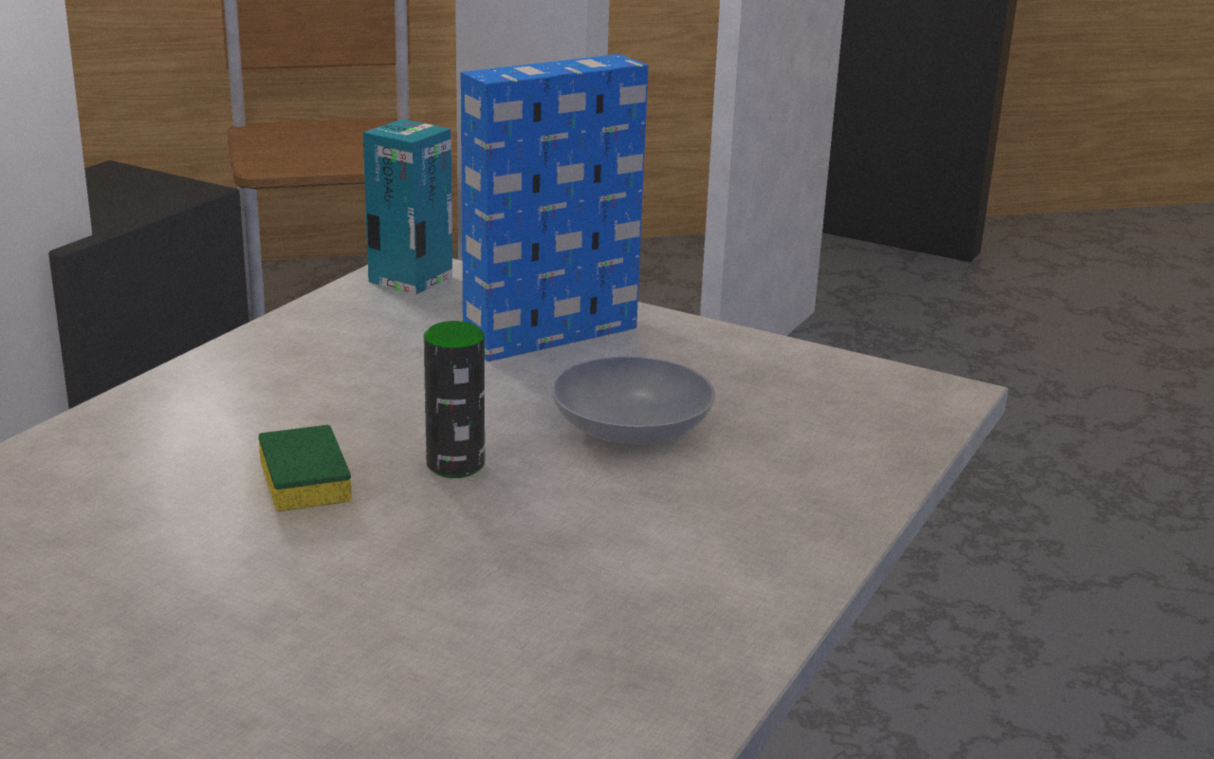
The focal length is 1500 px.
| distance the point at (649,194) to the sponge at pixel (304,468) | 2.98 meters |
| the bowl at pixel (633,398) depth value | 1.49 meters |
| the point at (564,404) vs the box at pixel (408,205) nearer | The point at (564,404) |
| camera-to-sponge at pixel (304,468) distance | 1.30 meters |
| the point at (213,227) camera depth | 3.04 meters |
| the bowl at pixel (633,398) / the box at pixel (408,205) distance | 0.39 meters |
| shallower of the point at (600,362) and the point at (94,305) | The point at (600,362) |
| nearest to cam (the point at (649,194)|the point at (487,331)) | The point at (487,331) |
